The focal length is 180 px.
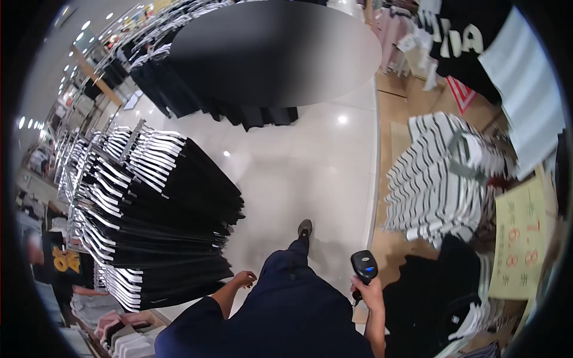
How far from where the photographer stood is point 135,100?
3.136 meters

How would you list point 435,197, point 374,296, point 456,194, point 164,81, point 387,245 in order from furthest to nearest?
point 164,81
point 387,245
point 435,197
point 456,194
point 374,296

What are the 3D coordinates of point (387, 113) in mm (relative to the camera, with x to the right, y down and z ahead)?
(1025, -653, 1684)

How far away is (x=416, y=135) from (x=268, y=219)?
130.9 centimetres

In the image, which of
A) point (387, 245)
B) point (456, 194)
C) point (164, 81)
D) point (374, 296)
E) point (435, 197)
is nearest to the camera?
point (374, 296)

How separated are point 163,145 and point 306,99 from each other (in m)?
1.622

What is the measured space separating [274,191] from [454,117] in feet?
4.968

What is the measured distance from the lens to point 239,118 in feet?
6.333

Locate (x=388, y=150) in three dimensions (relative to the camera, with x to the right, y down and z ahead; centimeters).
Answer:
(90.2, -22.5, 152.2)

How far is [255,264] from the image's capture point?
1409mm

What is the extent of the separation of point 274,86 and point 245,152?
0.765 m

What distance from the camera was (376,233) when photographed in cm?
130.8

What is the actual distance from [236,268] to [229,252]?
0.162 metres

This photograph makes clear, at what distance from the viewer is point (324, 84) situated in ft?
6.342

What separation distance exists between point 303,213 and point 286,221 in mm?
170

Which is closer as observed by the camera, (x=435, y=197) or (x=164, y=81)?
(x=435, y=197)

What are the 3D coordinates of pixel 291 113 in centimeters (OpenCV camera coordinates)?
(-0.7, -66.3, 191.7)

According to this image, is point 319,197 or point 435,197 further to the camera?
point 319,197

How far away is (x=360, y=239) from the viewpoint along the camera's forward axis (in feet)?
4.747

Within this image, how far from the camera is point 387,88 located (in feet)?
6.075

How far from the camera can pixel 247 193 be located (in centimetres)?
171.7

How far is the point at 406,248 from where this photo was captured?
1227mm
